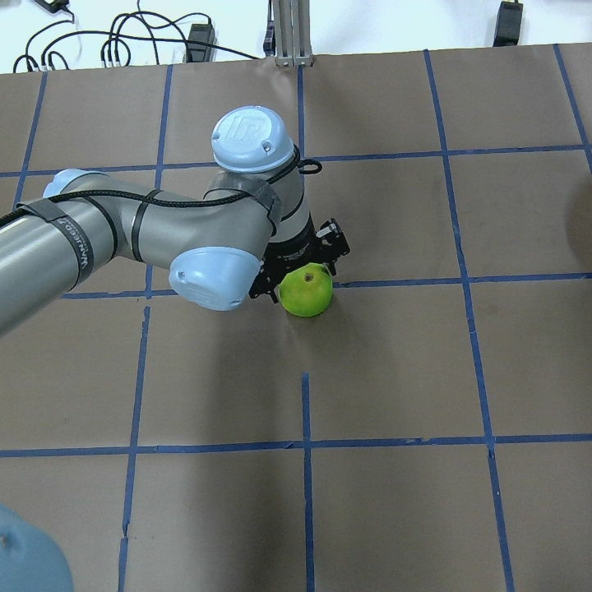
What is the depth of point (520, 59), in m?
1.044
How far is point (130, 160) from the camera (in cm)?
99.9
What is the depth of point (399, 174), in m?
0.954
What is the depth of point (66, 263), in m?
0.469
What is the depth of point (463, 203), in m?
0.934
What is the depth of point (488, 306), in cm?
85.7
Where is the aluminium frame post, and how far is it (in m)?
(292, 25), 0.986 m
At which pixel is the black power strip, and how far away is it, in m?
(200, 32), 1.196 m
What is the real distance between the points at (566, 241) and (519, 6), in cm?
60.0
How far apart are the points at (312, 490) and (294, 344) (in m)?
0.206
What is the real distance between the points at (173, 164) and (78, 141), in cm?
19.0
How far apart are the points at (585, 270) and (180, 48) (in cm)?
88.9
